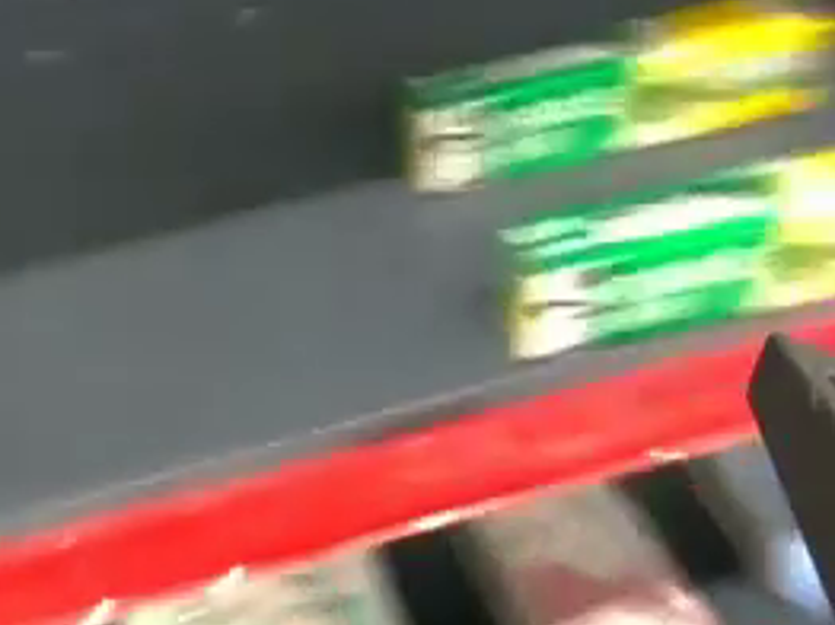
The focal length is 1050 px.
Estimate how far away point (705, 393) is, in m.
0.363
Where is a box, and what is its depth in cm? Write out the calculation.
Position in the image: (715, 65)
Opposite edges: (615, 36), (642, 145)
Apparent span = √((642 − 615)² + (145 − 36)²) = 112 px
Real span ≈ 4.6 cm
Depth = focal length × real span / apparent span = 1050 × 4.6 / 112 = 43.1 cm
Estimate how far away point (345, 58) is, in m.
0.507
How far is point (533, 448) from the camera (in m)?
0.361
